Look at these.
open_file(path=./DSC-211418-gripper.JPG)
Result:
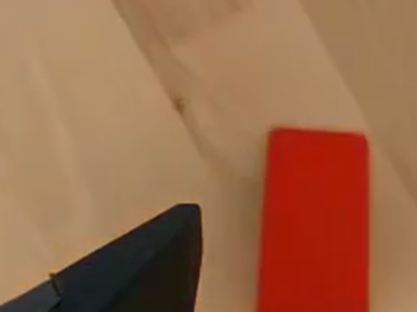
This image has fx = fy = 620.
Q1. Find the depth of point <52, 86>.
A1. 0.188m

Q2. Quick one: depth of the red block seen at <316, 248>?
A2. 0.176m

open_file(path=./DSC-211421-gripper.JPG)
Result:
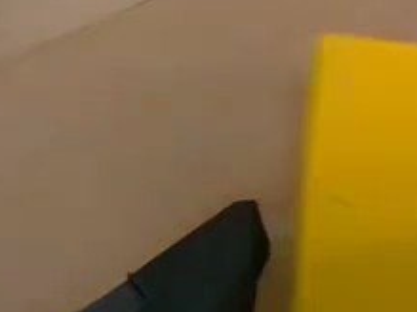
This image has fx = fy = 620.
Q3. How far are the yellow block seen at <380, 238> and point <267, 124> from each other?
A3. 0.033m

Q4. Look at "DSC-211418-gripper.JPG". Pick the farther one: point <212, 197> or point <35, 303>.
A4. Point <212, 197>

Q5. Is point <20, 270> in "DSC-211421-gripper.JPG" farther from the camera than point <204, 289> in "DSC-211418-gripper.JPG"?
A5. No

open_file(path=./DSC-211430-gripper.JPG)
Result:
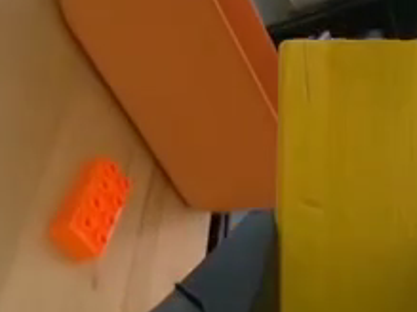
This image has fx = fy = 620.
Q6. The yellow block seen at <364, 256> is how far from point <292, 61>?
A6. 0.034m

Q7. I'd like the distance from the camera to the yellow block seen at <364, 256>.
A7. 0.095m

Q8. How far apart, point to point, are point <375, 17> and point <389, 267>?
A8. 0.616m

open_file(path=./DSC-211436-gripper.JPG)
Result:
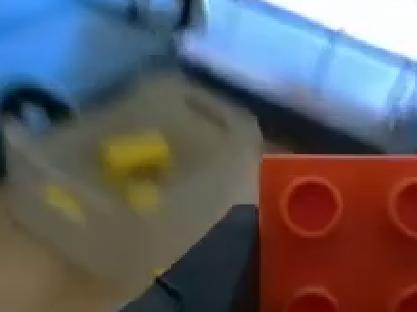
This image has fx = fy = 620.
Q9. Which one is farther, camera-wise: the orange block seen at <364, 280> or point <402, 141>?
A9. Point <402, 141>

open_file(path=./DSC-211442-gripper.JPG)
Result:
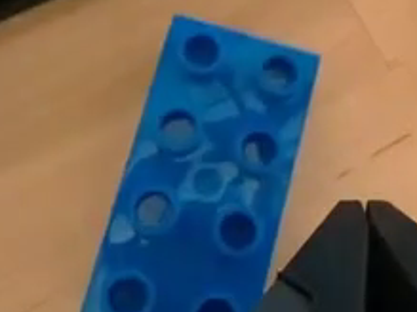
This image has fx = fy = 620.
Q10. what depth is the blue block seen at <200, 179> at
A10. 0.120m

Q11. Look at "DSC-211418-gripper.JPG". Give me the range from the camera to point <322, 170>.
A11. 0.181m

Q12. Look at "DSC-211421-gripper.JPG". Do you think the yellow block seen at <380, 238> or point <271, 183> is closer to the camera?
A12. The yellow block seen at <380, 238>

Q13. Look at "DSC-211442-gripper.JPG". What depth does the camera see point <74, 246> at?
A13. 0.134m

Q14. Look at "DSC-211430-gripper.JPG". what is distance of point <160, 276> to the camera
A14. 0.516m

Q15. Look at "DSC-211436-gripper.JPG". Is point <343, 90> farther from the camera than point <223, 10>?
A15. No

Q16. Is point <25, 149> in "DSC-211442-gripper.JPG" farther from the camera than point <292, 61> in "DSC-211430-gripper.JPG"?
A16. Yes

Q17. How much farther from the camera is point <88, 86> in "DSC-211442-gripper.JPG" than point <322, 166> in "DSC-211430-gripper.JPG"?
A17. 0.042m

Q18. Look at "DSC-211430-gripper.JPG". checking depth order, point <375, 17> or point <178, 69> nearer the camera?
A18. Point <178, 69>

